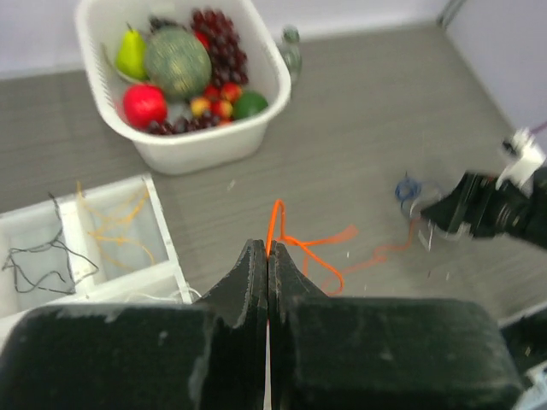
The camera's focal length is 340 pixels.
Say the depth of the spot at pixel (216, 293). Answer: approximately 0.09 metres
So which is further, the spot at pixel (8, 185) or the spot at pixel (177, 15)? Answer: the spot at pixel (177, 15)
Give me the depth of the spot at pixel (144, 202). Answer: approximately 0.56 metres
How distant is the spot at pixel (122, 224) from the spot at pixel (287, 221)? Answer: approximately 0.28 metres
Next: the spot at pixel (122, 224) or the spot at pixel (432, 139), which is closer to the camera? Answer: the spot at pixel (122, 224)
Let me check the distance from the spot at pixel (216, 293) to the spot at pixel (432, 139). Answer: approximately 0.74 metres
